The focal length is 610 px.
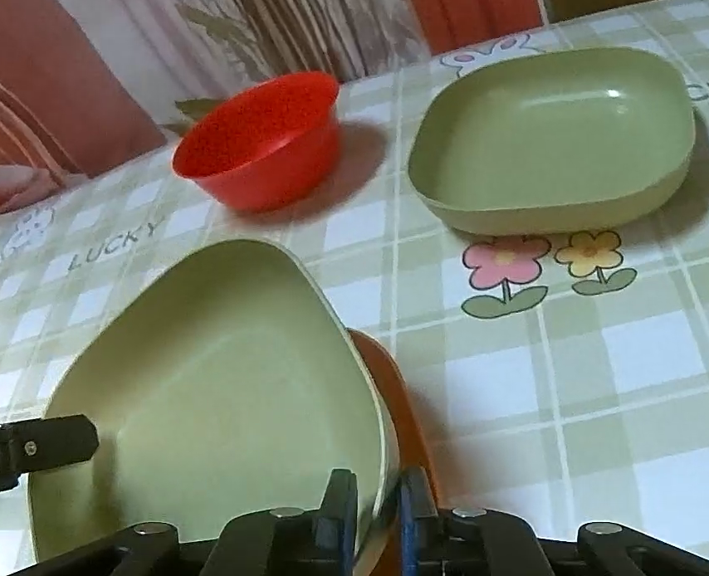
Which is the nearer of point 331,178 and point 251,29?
point 331,178

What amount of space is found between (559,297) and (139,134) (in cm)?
50.9

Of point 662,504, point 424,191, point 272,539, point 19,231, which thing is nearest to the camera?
point 272,539

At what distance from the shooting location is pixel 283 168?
0.365 meters

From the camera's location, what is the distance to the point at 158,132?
2.023ft

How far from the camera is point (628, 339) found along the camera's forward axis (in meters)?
0.227

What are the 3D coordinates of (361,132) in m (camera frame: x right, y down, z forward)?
(0.004, -0.110, 0.429)

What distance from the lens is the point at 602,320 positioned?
23.9cm

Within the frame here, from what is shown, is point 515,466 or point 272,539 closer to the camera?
point 272,539

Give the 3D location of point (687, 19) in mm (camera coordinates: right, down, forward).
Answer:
(252, -212, 394)

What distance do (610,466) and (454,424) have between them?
6.4cm

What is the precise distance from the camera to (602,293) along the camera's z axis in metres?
0.249

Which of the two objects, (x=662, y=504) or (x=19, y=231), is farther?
(x=19, y=231)

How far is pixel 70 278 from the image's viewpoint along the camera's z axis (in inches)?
17.84

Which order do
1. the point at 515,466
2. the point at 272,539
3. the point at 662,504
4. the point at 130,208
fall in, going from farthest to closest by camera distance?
the point at 130,208
the point at 515,466
the point at 662,504
the point at 272,539

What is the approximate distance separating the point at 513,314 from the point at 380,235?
100 millimetres

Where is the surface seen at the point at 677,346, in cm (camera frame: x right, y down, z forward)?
(12.4, 2.1, 21.5)

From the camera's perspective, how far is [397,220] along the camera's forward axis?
340 mm

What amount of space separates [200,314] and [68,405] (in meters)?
0.064

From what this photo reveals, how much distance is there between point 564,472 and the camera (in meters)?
0.201

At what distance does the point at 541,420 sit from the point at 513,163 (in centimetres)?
15.9

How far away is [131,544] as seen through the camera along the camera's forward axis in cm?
7.9

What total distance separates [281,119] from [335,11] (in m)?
0.152
